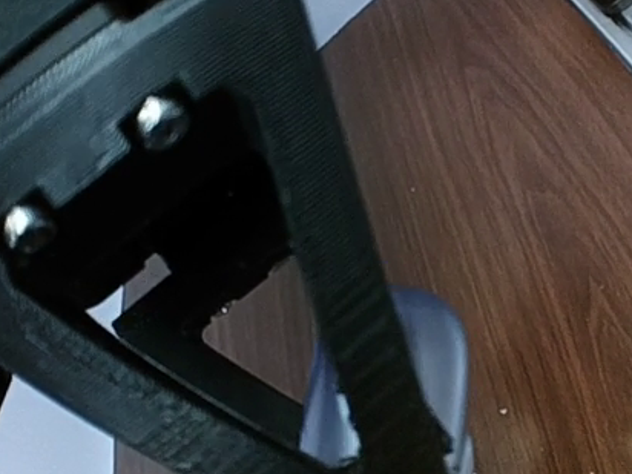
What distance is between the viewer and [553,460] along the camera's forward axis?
0.221m

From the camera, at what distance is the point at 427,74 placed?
0.398 metres

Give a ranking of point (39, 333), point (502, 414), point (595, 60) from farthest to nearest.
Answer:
1. point (595, 60)
2. point (502, 414)
3. point (39, 333)

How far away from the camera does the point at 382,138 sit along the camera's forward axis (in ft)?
1.352

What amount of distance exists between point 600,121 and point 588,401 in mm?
159

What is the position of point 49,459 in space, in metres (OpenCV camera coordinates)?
(-0.354, 0.288, 0.577)

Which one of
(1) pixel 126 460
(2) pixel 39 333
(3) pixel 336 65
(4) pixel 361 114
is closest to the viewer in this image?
(2) pixel 39 333

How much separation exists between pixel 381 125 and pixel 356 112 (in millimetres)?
42

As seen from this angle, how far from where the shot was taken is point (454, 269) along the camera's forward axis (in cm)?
31.2

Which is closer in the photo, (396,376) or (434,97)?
(396,376)

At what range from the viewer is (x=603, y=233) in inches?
9.57

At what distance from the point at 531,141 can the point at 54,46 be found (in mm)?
298

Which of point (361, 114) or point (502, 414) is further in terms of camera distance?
point (361, 114)

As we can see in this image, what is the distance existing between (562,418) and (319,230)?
0.747 ft

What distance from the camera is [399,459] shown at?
0.059 m

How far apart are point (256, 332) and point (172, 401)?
402mm

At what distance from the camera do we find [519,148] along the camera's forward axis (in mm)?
305

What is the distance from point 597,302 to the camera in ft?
0.764

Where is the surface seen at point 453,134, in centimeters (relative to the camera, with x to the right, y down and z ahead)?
(9.7, -7.3, 35.3)

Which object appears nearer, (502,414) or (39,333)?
(39,333)

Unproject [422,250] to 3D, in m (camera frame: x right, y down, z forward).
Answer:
(0.071, 0.009, 0.338)

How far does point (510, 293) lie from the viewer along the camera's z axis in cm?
27.5

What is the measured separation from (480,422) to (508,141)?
0.577ft
